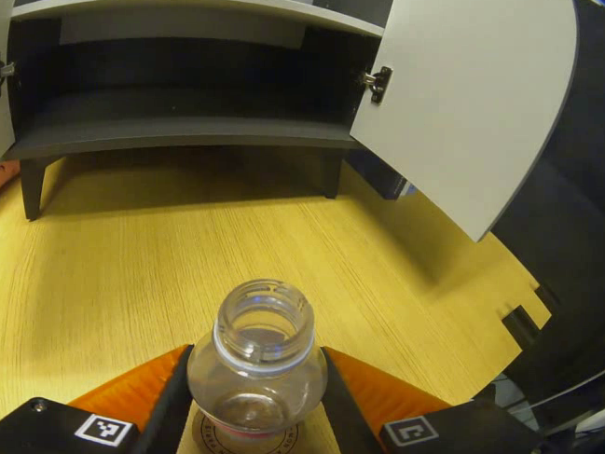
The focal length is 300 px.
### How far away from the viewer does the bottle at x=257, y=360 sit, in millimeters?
95 mm.

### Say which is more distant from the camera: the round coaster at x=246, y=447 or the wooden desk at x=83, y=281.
The wooden desk.

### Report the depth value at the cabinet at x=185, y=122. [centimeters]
30.5 cm.

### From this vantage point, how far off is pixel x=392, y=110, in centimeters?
32.0 cm.

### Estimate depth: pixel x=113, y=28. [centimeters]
32.3 cm.

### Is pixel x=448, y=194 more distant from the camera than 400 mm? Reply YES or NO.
NO.

